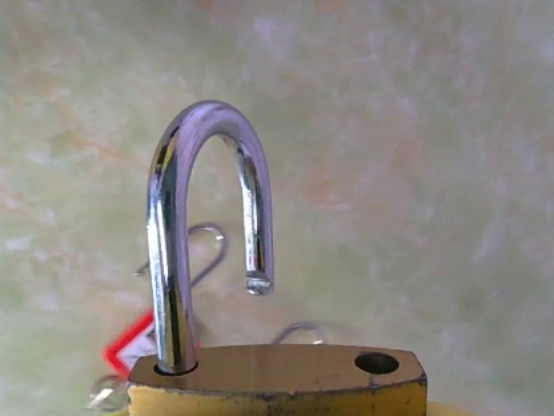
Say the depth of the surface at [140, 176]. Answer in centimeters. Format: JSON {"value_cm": 32.8}
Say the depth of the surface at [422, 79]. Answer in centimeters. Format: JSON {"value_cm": 40.1}
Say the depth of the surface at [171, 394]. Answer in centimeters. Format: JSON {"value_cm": 7.6}
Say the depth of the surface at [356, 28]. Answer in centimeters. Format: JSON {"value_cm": 38.7}
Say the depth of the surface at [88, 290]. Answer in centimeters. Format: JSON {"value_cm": 31.1}
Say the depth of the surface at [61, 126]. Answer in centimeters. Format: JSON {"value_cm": 31.6}
